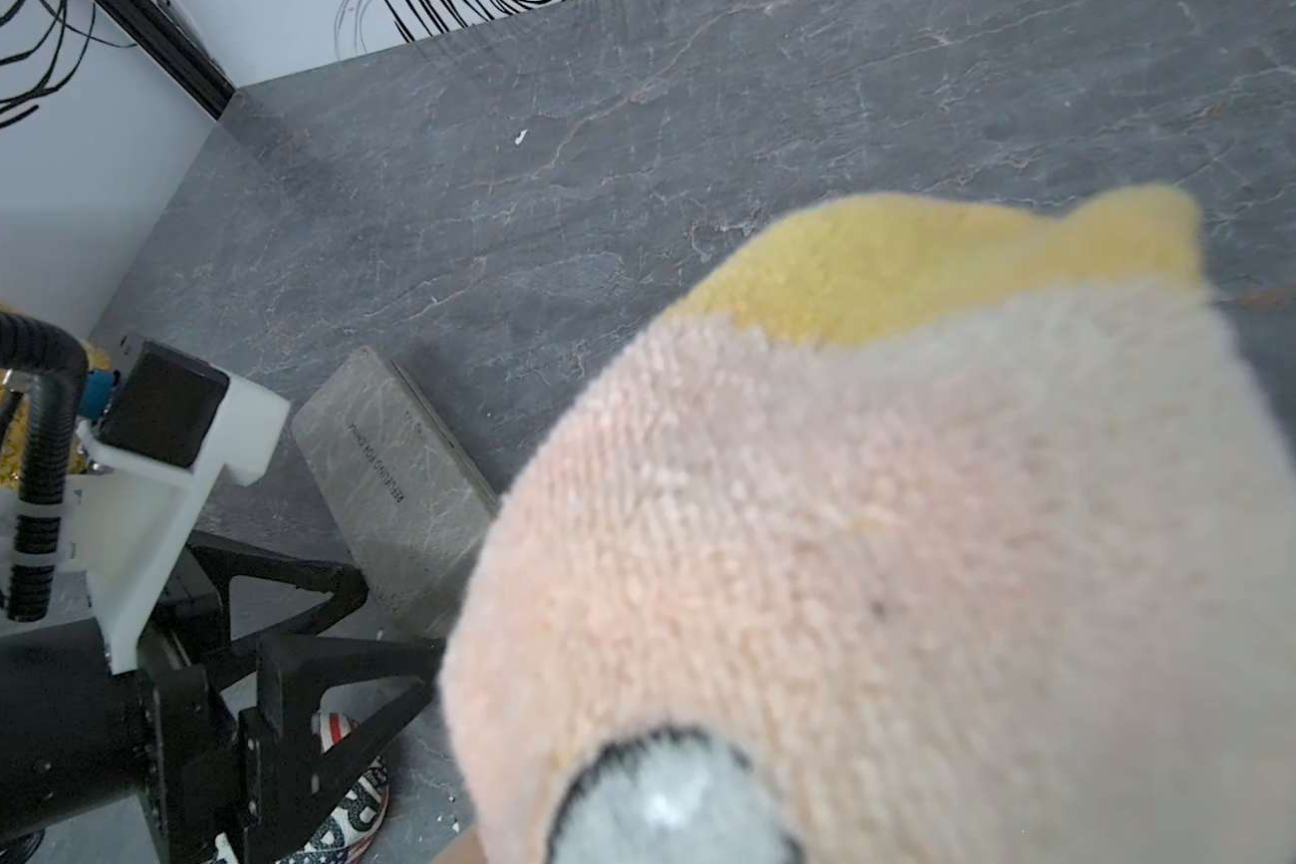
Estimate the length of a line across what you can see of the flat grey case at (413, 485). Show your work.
True size ≈ 7.8 cm
Endpoints: (335, 524), (469, 458)
Apparent size = √((469 - 335)² + (524 - 458)²) = 149 px
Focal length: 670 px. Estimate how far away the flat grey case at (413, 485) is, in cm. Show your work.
Depth = focal length × true size / apparent size = 670 × 7.8 / 149 = 35.1 cm
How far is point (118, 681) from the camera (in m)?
0.21
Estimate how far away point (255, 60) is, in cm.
71.2
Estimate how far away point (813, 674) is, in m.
0.05
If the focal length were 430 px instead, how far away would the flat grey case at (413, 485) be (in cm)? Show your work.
Depth = focal length × true size / apparent size = 430 × 7.8 / 149 = 22.5 cm
